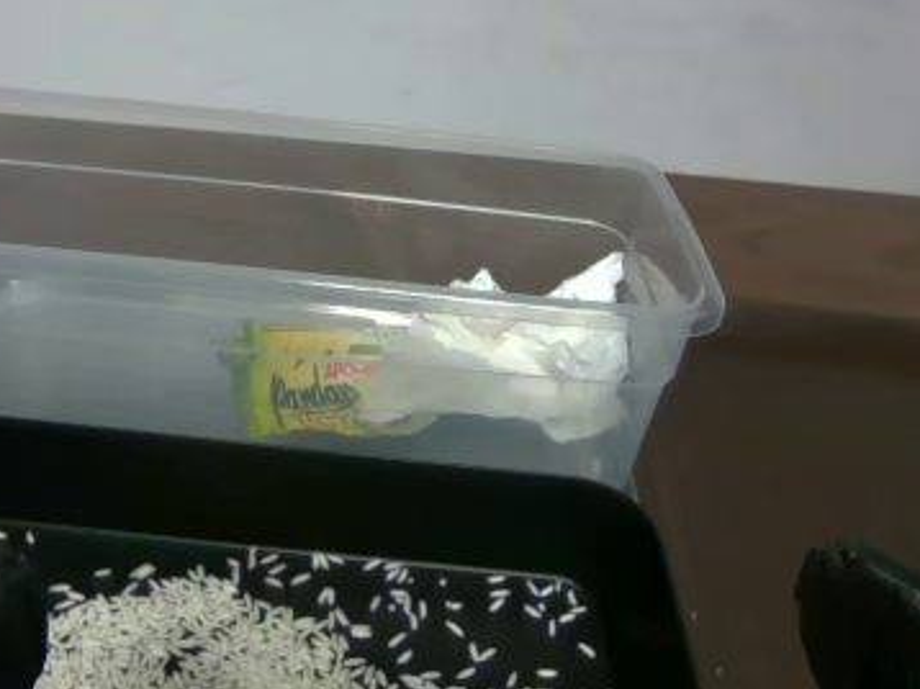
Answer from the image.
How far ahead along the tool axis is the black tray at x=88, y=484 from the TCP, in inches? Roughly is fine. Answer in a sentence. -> It's 6 inches.
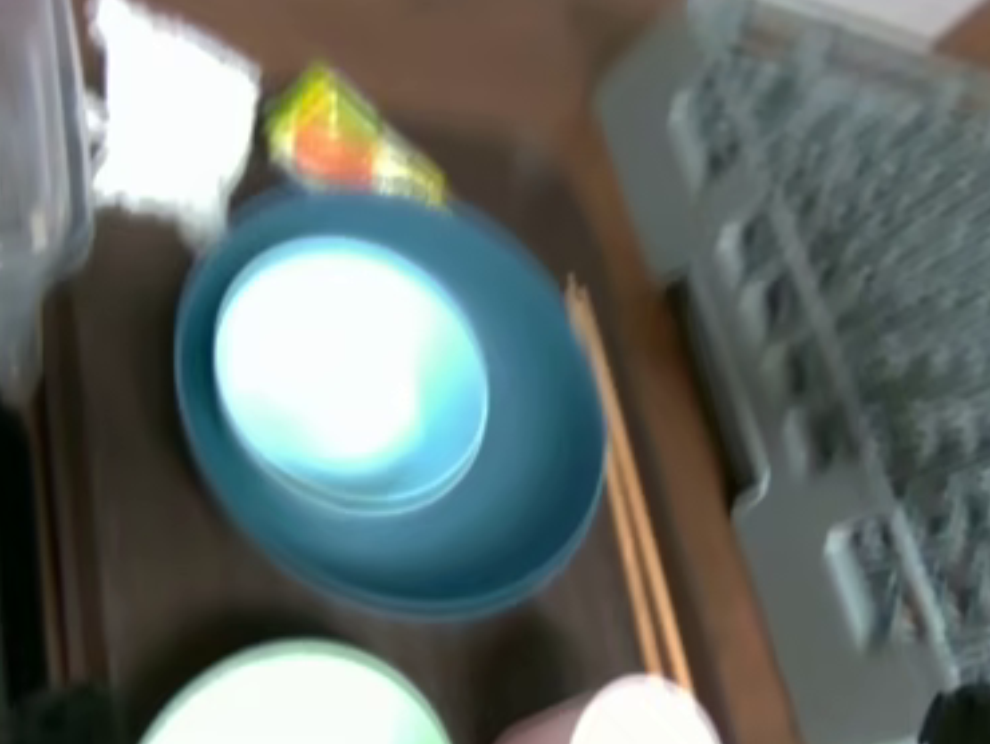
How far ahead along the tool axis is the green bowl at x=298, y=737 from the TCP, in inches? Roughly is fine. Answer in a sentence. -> It's 7 inches.
